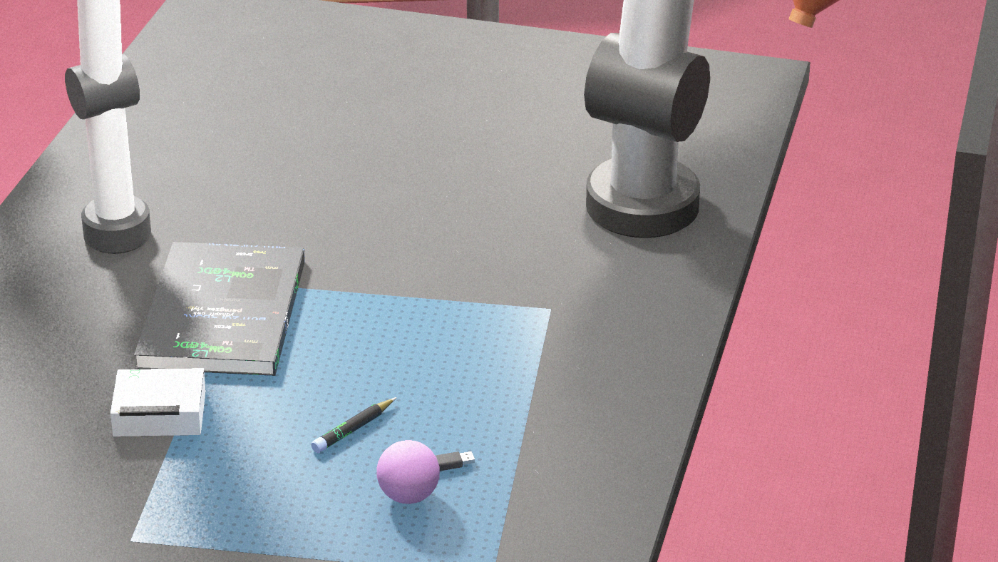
- Report the depth value at the marker at pixel column 350, row 426.
- 2.26 m
- Estimate the camera's range to the surface at column 197, row 384.
- 2.28 m
- Please give distance of the marker at pixel column 350, row 426 from the plug at pixel column 454, row 460.
- 0.11 m
- Estimate the distance between the camera and the plug at pixel column 454, row 460.
- 2.22 m
- Estimate depth: the book at pixel column 222, row 309.
- 2.40 m
